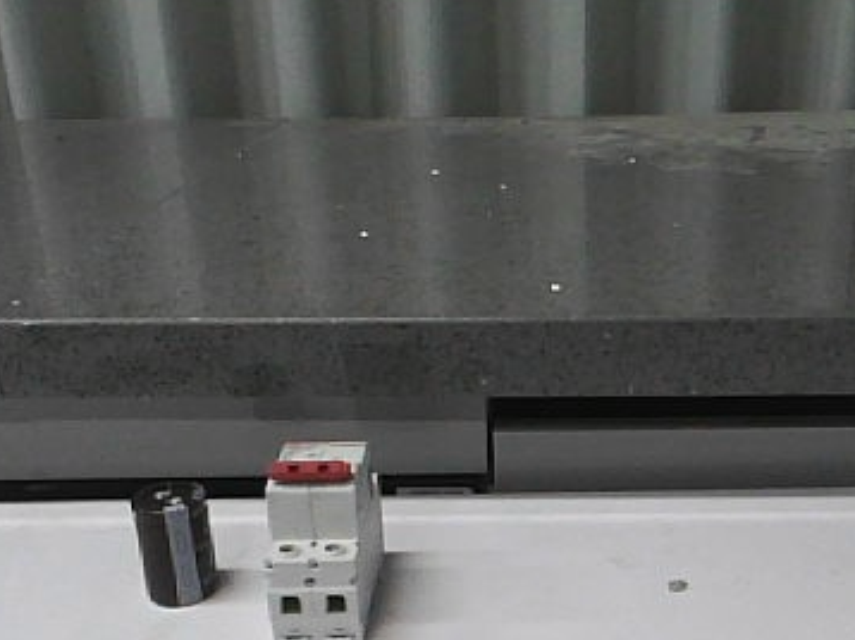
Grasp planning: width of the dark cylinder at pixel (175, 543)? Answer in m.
approx. 0.029 m
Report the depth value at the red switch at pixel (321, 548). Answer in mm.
approx. 445 mm
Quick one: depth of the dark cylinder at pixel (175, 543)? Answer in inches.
approx. 18.7 in
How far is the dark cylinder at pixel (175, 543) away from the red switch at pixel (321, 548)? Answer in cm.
approx. 7.1 cm
